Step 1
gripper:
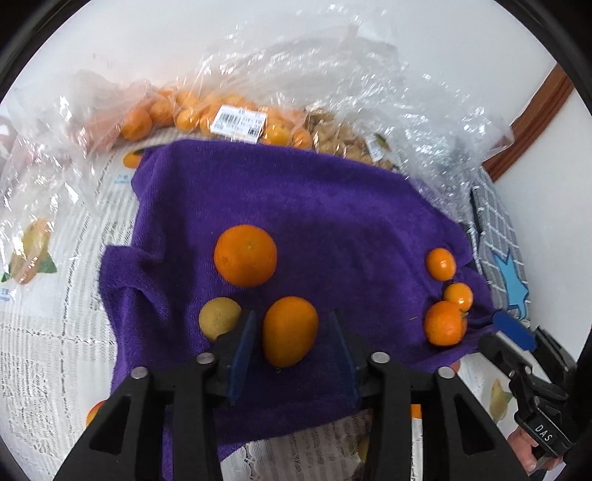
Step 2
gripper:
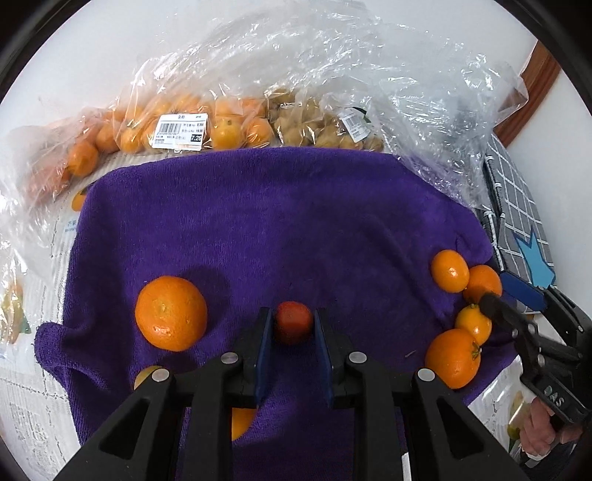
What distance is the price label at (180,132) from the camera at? roughly 0.172 m
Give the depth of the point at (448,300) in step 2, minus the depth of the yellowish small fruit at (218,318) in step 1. 0.042 m
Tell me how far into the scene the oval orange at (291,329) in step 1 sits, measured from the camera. roughly 0.111 m
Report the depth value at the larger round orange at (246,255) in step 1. roughly 0.130 m
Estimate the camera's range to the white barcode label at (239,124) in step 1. roughly 0.218 m
